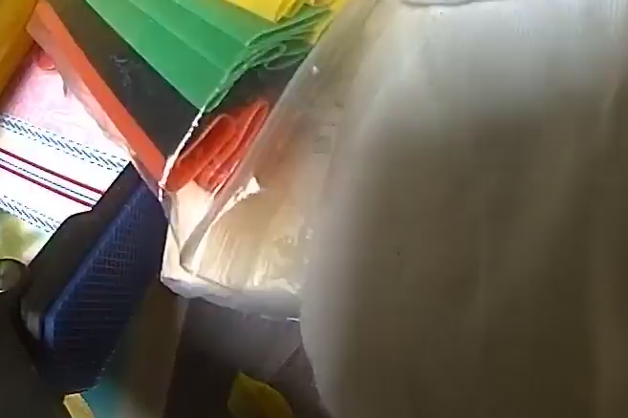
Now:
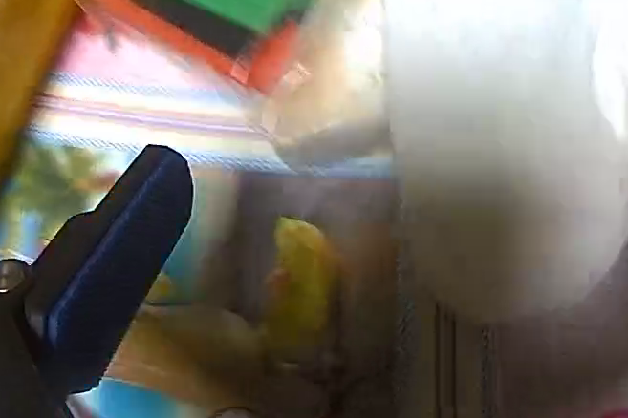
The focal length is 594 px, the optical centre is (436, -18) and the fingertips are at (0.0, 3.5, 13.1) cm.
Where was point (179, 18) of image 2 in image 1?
[113, 74]
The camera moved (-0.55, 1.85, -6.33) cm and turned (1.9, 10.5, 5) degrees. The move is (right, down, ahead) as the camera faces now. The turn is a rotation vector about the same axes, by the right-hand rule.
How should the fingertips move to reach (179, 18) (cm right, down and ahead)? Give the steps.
In image 1: (113, 74)
Lens distortion: large, but it has little effect on this depth
Corrected for the turn = (113, 74) rotated by (-1.9, -10.5, -5) degrees = (-36, 145)
Parallax in x = -36 - 179 = -215 px
Pixels from centre = -36 - 436 = -472 px
Depth = (focal length · move right - pixels from centre · move ahead) / parallax = (594 · (-0.55) - (-472) · (-6.33)) / (-215) = (-326.7 - 2987.76) / (-215) = -3314.46 / (-215) = 15.4 cm
Right of the camera ≈ -7.2 cm
Down from the camera ≈ 1.0 cm
From the fingertips = (right, down, depth) - fingertips = (-7.2, 1.0, 15.4) - (0.0, 3.5, 13.1) = (-7.2, -2.5, 2.3) cm
Is that point where the fingertips would close? no
